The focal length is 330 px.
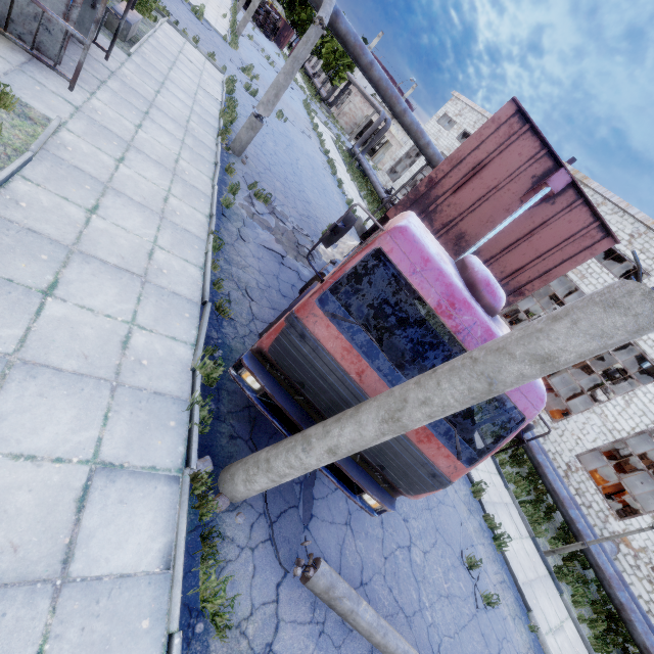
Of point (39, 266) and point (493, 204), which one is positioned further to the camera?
point (493, 204)

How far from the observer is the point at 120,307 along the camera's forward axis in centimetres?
479

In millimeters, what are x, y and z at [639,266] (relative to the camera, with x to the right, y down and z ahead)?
(1997, -389, 2092)

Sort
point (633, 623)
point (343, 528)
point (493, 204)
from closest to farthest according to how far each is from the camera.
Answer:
point (343, 528)
point (493, 204)
point (633, 623)

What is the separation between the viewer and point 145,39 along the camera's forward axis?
11539 millimetres

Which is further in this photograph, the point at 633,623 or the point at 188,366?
the point at 633,623

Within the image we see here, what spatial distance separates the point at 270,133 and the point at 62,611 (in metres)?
18.8

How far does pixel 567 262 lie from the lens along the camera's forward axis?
604cm

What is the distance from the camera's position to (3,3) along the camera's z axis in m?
6.09

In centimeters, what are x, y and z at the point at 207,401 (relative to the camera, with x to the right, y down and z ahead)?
(-164, 102, 450)

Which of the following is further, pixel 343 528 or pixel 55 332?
pixel 343 528

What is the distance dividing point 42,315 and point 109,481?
7.16ft

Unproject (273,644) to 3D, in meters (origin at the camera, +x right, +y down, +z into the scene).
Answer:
(-0.61, 3.60, 3.71)

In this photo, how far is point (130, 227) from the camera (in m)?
5.86

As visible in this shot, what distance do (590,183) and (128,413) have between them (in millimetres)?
26358

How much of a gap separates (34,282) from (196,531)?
3.67m

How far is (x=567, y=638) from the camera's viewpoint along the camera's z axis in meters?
8.66

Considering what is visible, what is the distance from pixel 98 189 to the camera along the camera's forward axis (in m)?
5.84

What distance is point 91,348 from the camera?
4.15 meters

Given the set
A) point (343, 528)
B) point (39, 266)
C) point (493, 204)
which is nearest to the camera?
point (39, 266)

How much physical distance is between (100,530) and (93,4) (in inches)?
436

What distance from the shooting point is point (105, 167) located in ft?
20.7

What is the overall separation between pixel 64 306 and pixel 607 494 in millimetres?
25046
